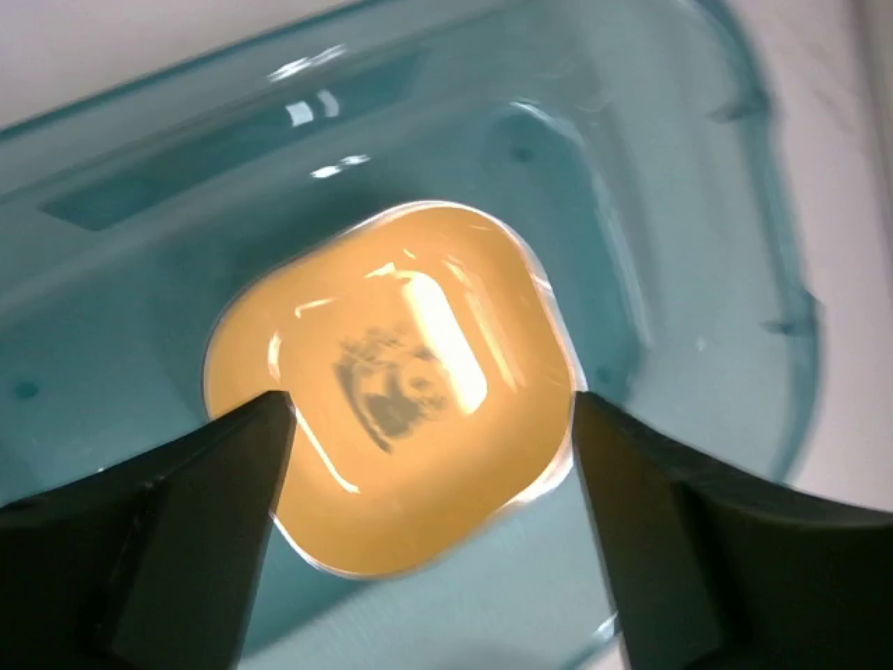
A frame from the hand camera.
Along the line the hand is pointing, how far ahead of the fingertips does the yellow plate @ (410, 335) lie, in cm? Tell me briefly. 7 cm or so.
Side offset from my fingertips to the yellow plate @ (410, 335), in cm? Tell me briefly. 1 cm to the left to line up with the yellow plate @ (410, 335).
